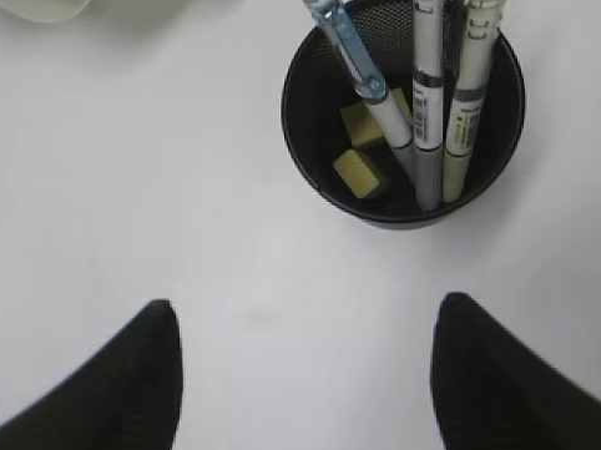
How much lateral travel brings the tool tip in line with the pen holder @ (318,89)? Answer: right by 0.7cm
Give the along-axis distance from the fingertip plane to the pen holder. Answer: 14.5cm
